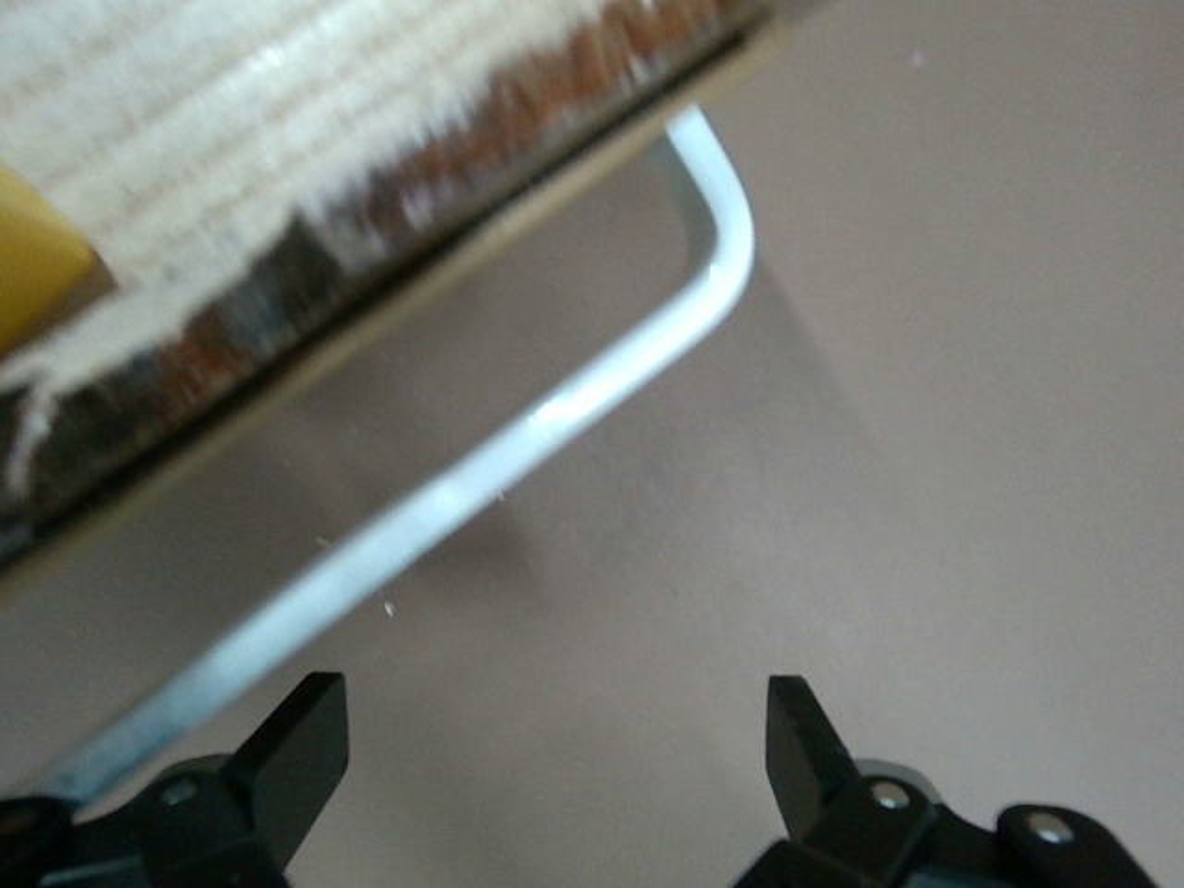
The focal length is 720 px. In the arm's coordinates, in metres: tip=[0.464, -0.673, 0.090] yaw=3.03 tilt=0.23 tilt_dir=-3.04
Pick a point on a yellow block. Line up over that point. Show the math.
Yellow block: at (47, 258)
Going straight down, the gripper lands at: (510, 616)
Error right in the picture ≈ -0.091 m
Error up in the picture ≈ 0.100 m
Picture right, in the arm's axes = (cos(yaw), sin(yaw)) = (cos(3.03), sin(3.03)) = (-0.994, 0.111)
Picture up, in the arm's axes = (-sin(yaw), cos(yaw)) = (-0.111, -0.994)
Move = error right × picture right + error up × picture up = -0.091 × (-0.994, 0.111) + 0.100 × (-0.111, -0.994) = (0.079, -0.110) m
New position = tip + move = (0.464, -0.673) + (0.079, -0.110) = (0.543, -0.783) m
Distance to move = √(0.079² + (-0.110)²) = 0.135 m
Lined up before moving (within 0.02 m)? 0.135 ≥ 0.02, so no
